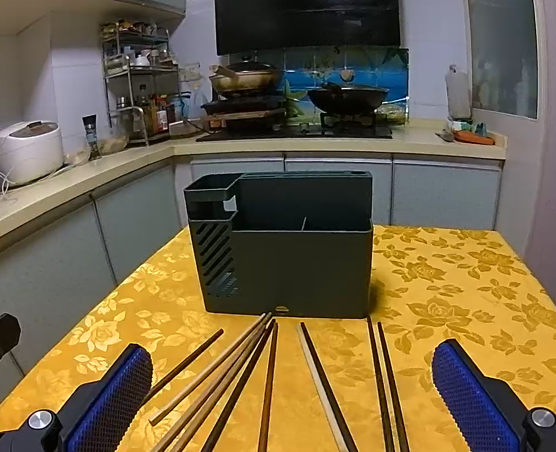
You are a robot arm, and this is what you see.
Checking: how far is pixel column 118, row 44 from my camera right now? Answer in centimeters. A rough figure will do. Approximately 125 cm
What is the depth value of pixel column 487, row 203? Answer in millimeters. Approximately 1030 mm
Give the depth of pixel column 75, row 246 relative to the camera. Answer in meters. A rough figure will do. Approximately 0.83 m
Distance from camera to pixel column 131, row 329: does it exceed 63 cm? Nope
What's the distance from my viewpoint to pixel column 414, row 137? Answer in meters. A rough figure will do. Approximately 1.14 m
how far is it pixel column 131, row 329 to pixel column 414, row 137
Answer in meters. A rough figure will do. Approximately 1.09 m
